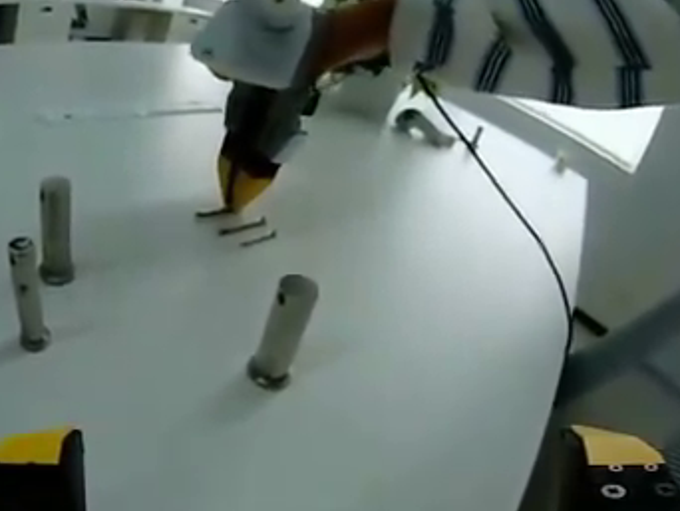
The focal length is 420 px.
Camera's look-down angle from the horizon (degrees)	30
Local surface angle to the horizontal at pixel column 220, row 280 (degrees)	0
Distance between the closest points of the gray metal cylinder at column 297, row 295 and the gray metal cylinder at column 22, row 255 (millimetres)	111
